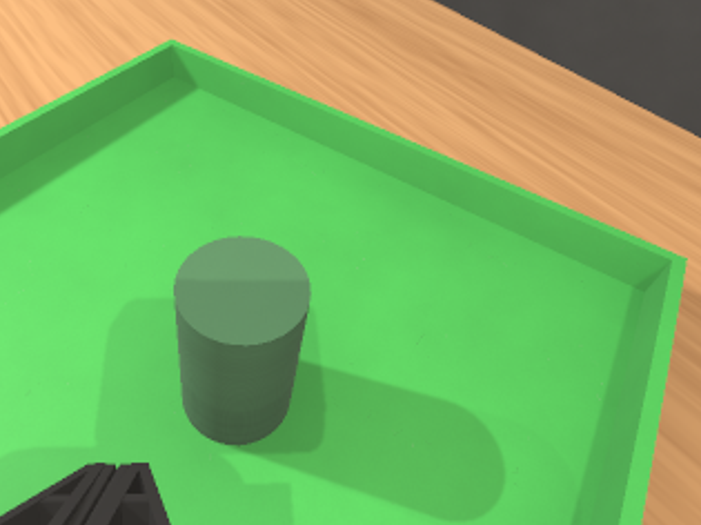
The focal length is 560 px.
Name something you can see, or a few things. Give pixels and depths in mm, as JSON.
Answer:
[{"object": "cylinder", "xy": [239, 337], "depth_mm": 131}, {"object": "tray", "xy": [63, 357], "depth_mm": 176}]

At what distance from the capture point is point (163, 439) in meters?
0.17

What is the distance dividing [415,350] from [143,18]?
27.6cm

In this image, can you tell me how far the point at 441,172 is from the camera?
0.25 metres

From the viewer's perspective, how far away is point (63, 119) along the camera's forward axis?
236mm

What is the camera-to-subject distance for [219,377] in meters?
0.14

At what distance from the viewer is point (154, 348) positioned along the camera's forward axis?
0.605ft

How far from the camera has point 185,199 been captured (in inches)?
9.15

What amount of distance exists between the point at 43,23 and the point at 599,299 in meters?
0.34

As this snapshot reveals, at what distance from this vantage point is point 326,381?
189mm

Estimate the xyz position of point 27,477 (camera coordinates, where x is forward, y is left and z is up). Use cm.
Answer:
(15.1, 9.0, -5.9)

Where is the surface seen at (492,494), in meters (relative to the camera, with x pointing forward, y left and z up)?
(0.177, -0.039, -0.066)

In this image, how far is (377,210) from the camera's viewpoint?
9.78 inches
